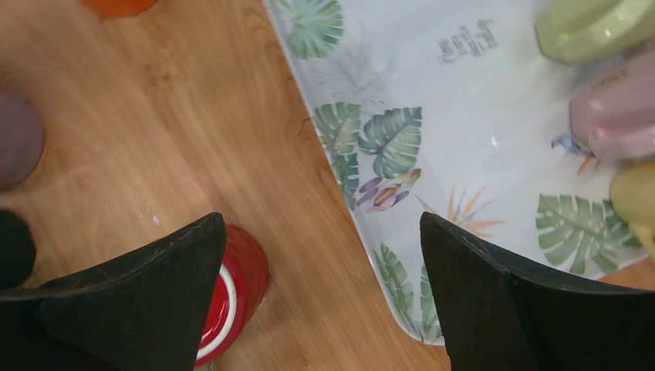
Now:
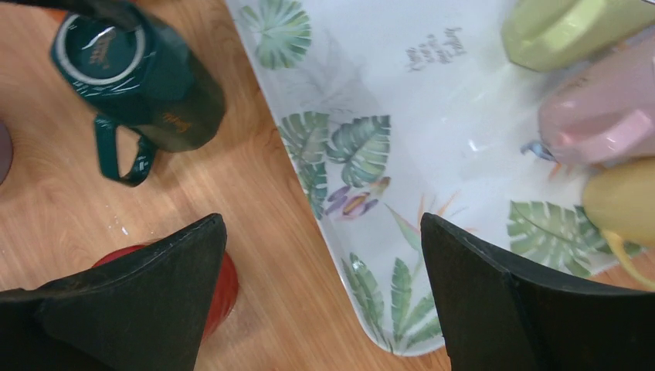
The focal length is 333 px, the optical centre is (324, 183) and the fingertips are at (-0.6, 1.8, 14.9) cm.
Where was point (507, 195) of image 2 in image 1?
[536, 188]
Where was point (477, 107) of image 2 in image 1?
[508, 99]
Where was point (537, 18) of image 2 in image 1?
[578, 11]
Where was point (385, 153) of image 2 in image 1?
[416, 145]
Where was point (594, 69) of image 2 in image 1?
[633, 64]
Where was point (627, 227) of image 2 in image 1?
out of view
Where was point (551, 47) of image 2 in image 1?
[597, 40]
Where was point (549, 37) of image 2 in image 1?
[595, 30]
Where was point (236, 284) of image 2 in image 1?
[268, 274]
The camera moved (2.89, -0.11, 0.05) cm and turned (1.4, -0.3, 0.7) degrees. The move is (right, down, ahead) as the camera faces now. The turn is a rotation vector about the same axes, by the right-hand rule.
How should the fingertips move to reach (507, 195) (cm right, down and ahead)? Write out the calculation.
Same point in image 1: (536, 188)
Lens distortion: small
Without the rotation = (536, 188) rotated by (-1.4, 0.3, -0.7) degrees = (539, 194)
Parallax in x = 539 - 507 = 32 px
Pixels from centre = 539 - 324 = 215 px
Depth = (focal length * move right - pixels from centre * move ahead) / parallax = (333 * 2.89 - 215 * 0.05) / 32 = (962.37 - 10.75) / 32 = 951.62 / 32 = 29.7 cm
Right of the camera ~ 16.5 cm
Down from the camera ~ 1.0 cm
Offset = (right, down, depth) - fingertips = (16.5, 1.0, 29.7) - (-0.6, 1.8, 14.9) = (17.1, -0.8, 14.8) cm
Is that point where the fingertips would close? no
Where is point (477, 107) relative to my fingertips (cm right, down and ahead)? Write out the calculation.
Same point in image 1: (508, 99)
Lens distortion: small
Without the rotation = (508, 99) rotated by (-1.4, 0.3, -0.7) degrees = (508, 105)
Parallax in x = 508 - 477 = 31 px
Pixels from centre = 508 - 324 = 184 px
Depth = (focal length * move right - pixels from centre * move ahead) / parallax = (333 * 2.89 - 184 * 0.05) / 31 = (962.37 - 9.2) / 31 = 953.17 / 31 = 30.7 cm
Right of the camera ~ 14.3 cm
Down from the camera ~ -7.1 cm
Offset = (right, down, depth) - fingertips = (14.3, -7.1, 30.7) - (-0.6, 1.8, 14.9) = (14.9, -8.9, 15.8) cm
Is that point where the fingertips would close? no
